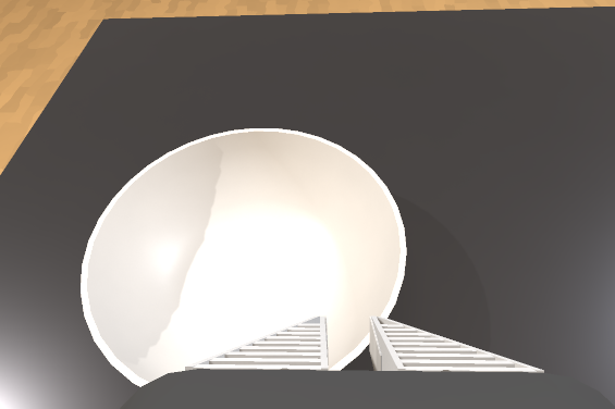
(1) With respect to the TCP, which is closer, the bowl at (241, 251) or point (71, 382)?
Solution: bowl at (241, 251)
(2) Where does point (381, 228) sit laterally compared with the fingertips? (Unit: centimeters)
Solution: right: 2.5
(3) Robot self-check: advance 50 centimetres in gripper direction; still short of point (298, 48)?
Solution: No.
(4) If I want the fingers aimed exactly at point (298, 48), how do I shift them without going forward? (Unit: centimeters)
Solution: left: 2.9 / up: 14.4
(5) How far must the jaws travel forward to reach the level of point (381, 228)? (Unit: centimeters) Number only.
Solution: 10.8
